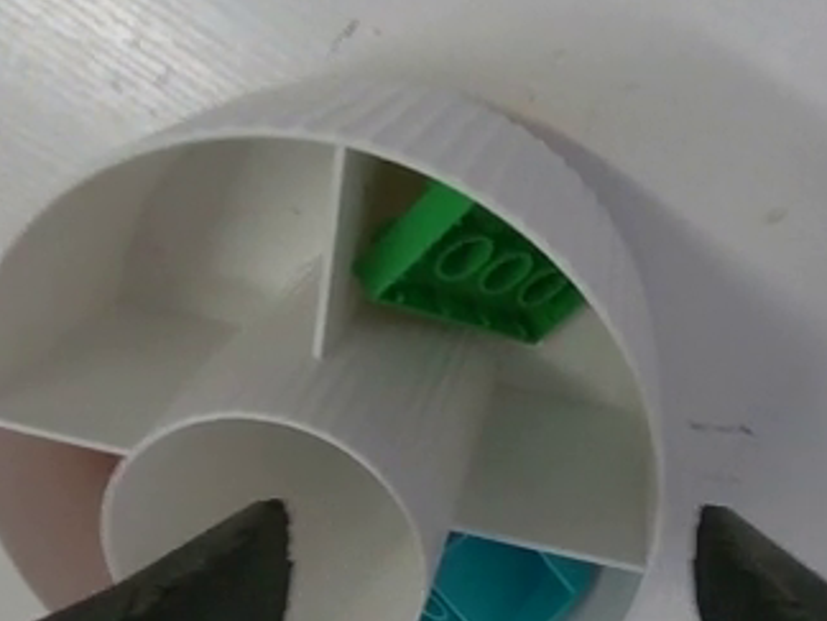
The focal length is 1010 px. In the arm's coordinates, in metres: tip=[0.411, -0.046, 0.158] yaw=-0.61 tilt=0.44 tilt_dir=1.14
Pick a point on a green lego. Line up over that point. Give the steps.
Green lego: pixel (465, 267)
Where the gripper would land: (540, 303)
Error right in the image ≈ -0.014 m
Error up in the image ≈ 0.016 m
Image right, in the arm's axes = (cos(yaw), sin(yaw)) = (cos(-0.61), sin(-0.61)) = (0.820, -0.573)
Image up, in the arm's axes = (-sin(yaw), cos(yaw)) = (0.573, 0.820)
Move = error right × image right + error up × image up = -0.014 × (0.820, -0.573) + 0.016 × (0.573, 0.820) = (-0.002, 0.021) m
Goal = tip + move = (0.411, -0.046) + (-0.002, 0.021) = (0.409, -0.025) m
Distance to move = √((-0.002)² + 0.021²) = 0.021 m
Lined up before moving (within 0.02 m)? 0.021 ≥ 0.02, so no
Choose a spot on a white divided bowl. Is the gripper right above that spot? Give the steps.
White divided bowl: pixel (626, 343)
Where the gripper would land: (540, 303)
Error right in the image ≈ 0.020 m
Error up in the image ≈ 0.009 m, after correcting for the viewing angle (in raw pixels, the point is below the landing spot)
Image right, in the arm's axes = (cos(yaw), sin(yaw)) = (cos(-0.61), sin(-0.61)) = (0.820, -0.573)
Image up, in the arm's axes = (-sin(yaw), cos(yaw)) = (0.573, 0.820)
Move = error right × image right + error up × image up = 0.020 × (0.820, -0.573) + 0.009 × (0.573, 0.820) = (0.022, -0.004) m
Goal = tip + move = (0.411, -0.046) + (0.022, -0.004) = (0.433, -0.050) m
Distance to move = √(0.022² + (-0.004)²) = 0.022 m
Lined up (within 0.02 m)? 0.022 ≥ 0.02, so no
